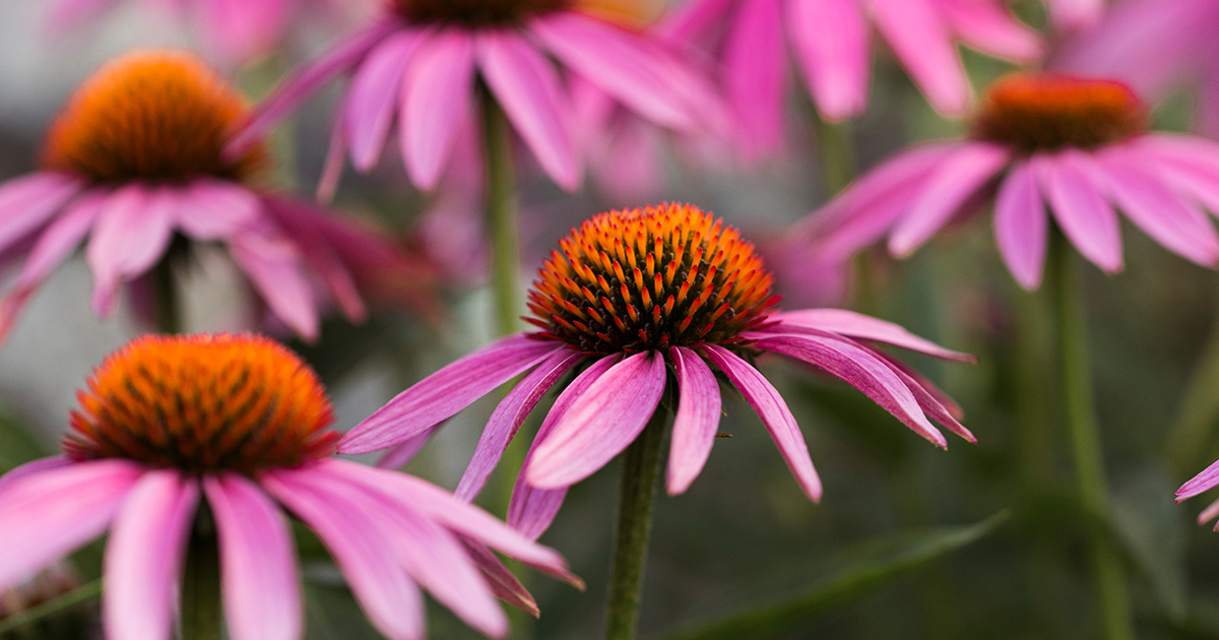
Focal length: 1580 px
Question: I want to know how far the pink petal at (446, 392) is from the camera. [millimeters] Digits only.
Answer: 224

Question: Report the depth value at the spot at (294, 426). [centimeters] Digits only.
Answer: 20.7

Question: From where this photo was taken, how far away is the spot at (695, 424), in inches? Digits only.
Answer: 7.8

